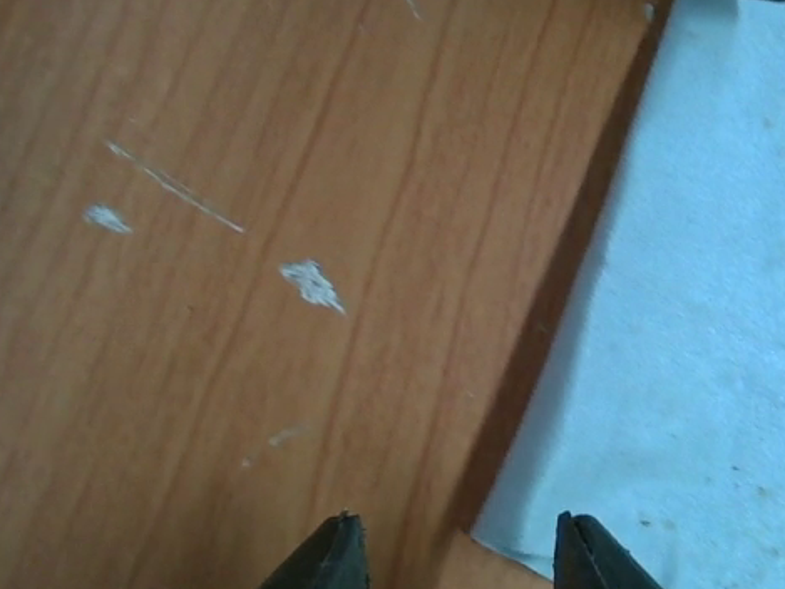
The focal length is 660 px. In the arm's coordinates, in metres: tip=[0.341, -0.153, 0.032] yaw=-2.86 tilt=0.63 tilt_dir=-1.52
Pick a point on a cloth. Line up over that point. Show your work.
Cloth: pixel (759, 300)
Where the gripper would land: (439, 534)
Gap right in the picture ≈ 0.066 m
Gap up in the picture ≈ 0.045 m
Picture right, in the arm's axes = (cos(yaw), sin(yaw)) = (cos(-2.86), sin(-2.86)) = (-0.961, -0.278)
Picture up, in the arm's axes = (-sin(yaw), cos(yaw)) = (0.278, -0.961)
Move = gap right × picture right + gap up × picture up = 0.066 × (-0.961, -0.278) + 0.045 × (0.278, -0.961) = (-0.051, -0.062) m
New position = tip + move = (0.341, -0.153) + (-0.051, -0.062) = (0.290, -0.215) m
Distance to move = √((-0.051)² + (-0.062)²) = 0.080 m
Lined up already (within 0.02 m)? 0.080 ≥ 0.02, so no
